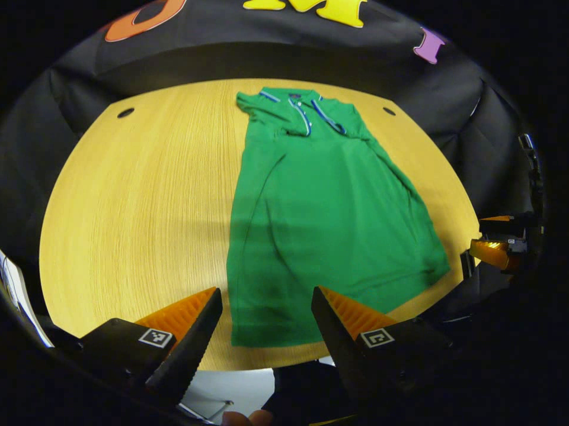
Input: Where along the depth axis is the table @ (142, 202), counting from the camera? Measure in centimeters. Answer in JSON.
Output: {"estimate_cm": 22.6}
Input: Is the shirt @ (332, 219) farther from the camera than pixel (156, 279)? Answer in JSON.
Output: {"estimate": true}
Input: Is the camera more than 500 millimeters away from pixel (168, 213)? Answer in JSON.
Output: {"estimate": false}
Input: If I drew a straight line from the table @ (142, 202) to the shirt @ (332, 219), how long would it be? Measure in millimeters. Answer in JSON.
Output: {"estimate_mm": 281}
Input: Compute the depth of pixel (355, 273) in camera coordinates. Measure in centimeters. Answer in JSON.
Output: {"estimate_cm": 22.8}
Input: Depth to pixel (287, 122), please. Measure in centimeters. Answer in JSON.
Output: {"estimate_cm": 34.3}
